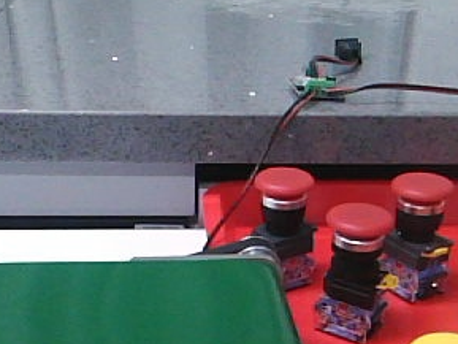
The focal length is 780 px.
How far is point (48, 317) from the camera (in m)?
0.36
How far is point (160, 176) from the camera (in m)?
0.59
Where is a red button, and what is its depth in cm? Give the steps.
Location: (278, 183)
Endpoints: (254, 183), (314, 183)
Size in the image = 314 - 254 = 60 px
Physical size ~ 3.7 cm
Distance = focal length * physical size / size in the image = 780 * 3.7 / 60 = 48.1 cm
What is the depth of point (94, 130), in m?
0.56
